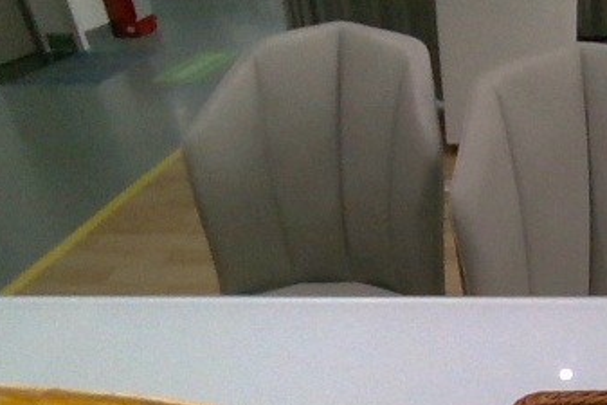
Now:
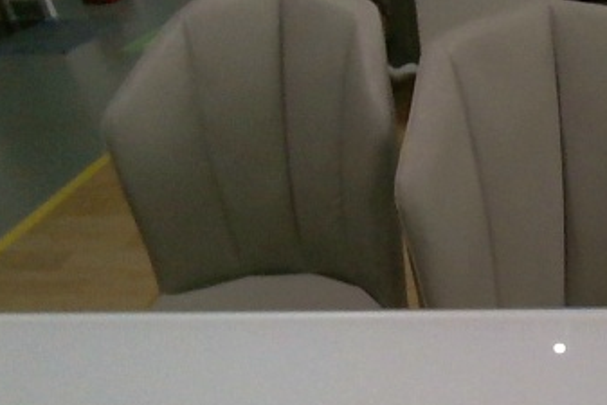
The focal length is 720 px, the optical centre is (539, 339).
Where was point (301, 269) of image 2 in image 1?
[348, 277]
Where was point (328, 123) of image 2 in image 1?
[381, 146]
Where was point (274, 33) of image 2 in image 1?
[336, 67]
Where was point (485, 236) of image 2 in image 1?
[521, 245]
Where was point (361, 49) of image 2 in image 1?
[413, 82]
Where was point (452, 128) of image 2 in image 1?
[496, 151]
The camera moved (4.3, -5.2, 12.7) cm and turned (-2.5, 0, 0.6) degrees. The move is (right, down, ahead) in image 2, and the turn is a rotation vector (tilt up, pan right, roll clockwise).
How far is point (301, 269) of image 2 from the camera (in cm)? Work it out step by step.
Match in image 1: (348, 277)
Lens distortion: small
Without the rotation = (348, 277) rotated by (2.5, 0, -0.6) degrees = (346, 247)
Disparity in x = 346 - 301 = 45 px
Pixels from centre = 346 - 539 = -193 px
Depth = (focal length * move right - pixels from centre * move ahead) / disparity = (720 * 4.3 - (-193) * 12.7) / 45 = (3096 - (-2451.1)) / 45 = 5547.1 / 45 = 123.3 cm
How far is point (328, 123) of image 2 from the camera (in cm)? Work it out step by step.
Match in image 1: (381, 146)
Lens distortion: small
Without the rotation = (381, 146) rotated by (2.5, 0, -0.6) degrees = (377, 114)
Disparity in x = 377 - 328 = 49 px
Pixels from centre = 377 - 539 = -162 px
Depth = (focal length * move right - pixels from centre * move ahead) / disparity = (720 * 4.3 - (-162) * 12.7) / 49 = (3096 - (-2057.4)) / 49 = 5153.4 / 49 = 105.2 cm
